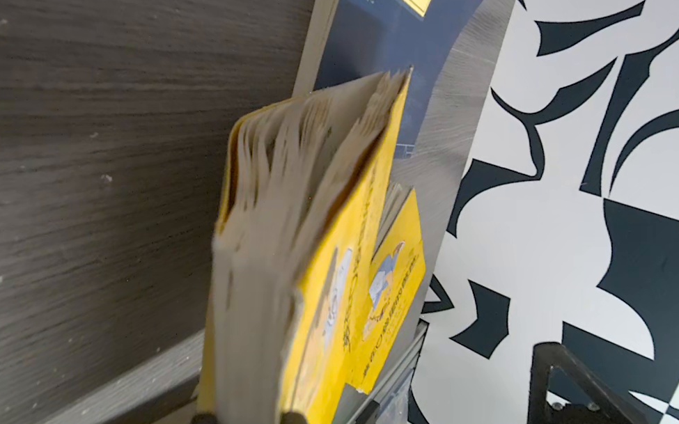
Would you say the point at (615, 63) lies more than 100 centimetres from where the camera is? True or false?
false
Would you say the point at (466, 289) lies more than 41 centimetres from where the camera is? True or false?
true
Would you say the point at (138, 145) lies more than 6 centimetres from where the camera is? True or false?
true
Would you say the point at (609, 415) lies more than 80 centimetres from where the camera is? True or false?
false
